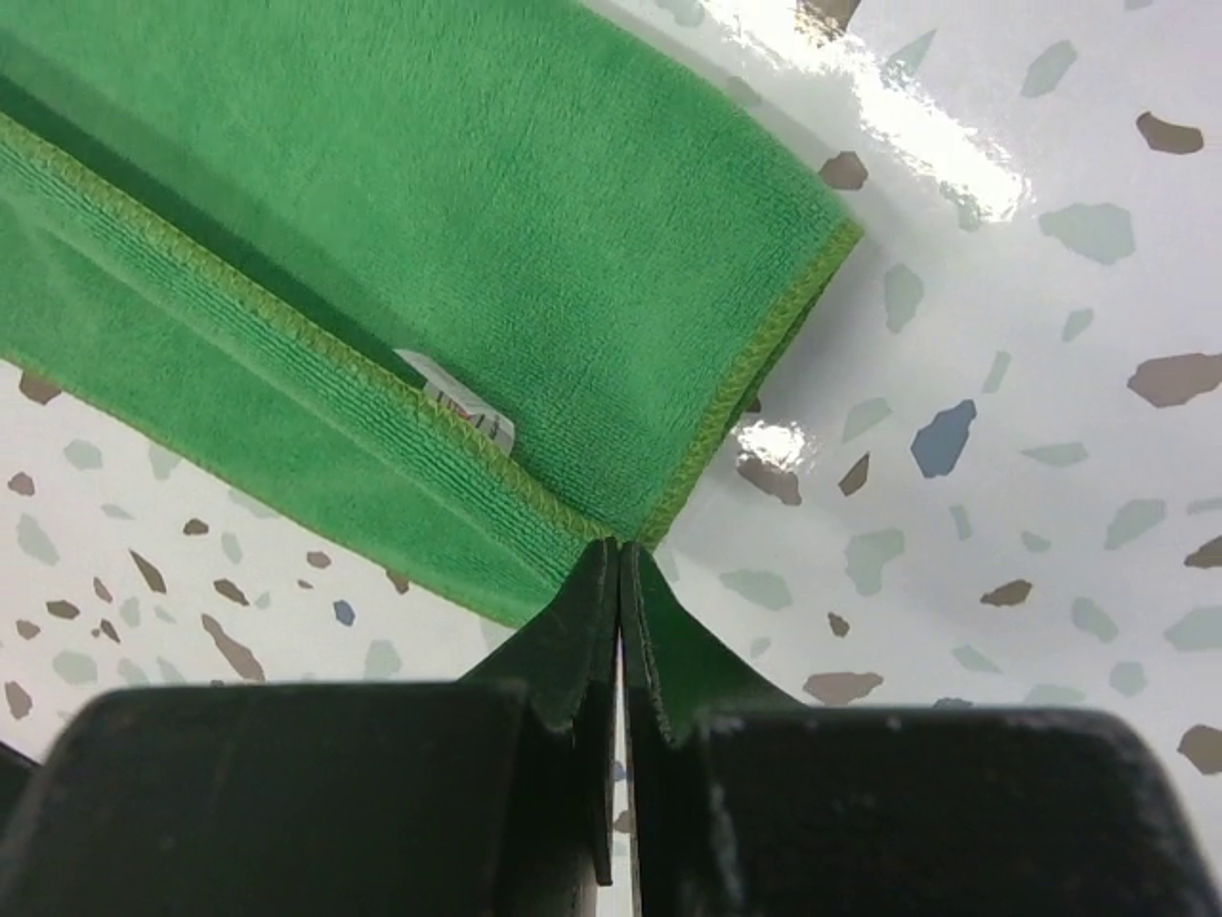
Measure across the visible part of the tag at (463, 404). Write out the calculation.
Actual size ≈ 3.5 cm
Endpoints: (397, 354), (513, 442)
Apparent size = √((513 − 397)² + (442 − 354)²) = 146 px
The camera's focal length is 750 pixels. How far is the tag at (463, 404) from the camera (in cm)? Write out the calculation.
Depth = focal length × actual size / apparent size = 750 × 3.5 / 146 = 18.0 cm
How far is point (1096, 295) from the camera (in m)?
0.168
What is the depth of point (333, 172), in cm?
17.4
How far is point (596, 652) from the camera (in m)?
0.090
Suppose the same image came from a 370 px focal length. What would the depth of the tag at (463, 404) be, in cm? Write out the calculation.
Depth = focal length × actual size / apparent size = 370 × 3.5 / 146 = 8.9 cm
